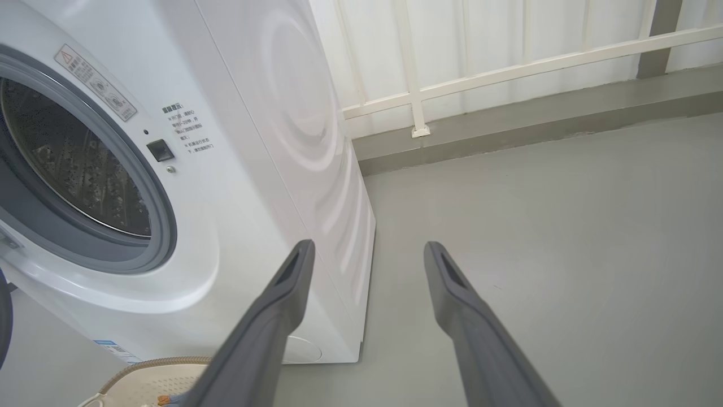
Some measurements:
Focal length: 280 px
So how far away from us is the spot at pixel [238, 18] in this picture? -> Approximately 11.4 inches.
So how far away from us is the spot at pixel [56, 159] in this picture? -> Approximately 17.5 inches.
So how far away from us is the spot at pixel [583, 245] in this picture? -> Approximately 22.4 inches.
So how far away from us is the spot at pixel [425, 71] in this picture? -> Approximately 39.4 inches.
